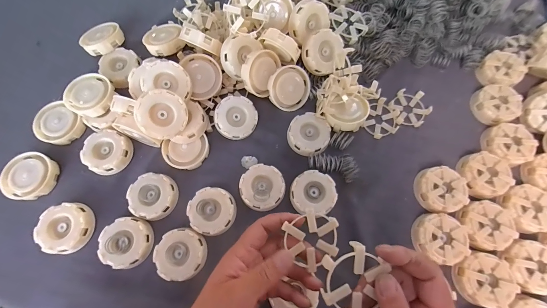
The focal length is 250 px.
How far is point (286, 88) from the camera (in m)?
0.38
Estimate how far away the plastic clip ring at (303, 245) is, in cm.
26.0
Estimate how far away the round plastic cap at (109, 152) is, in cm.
37.5
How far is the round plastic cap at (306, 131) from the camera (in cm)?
39.2
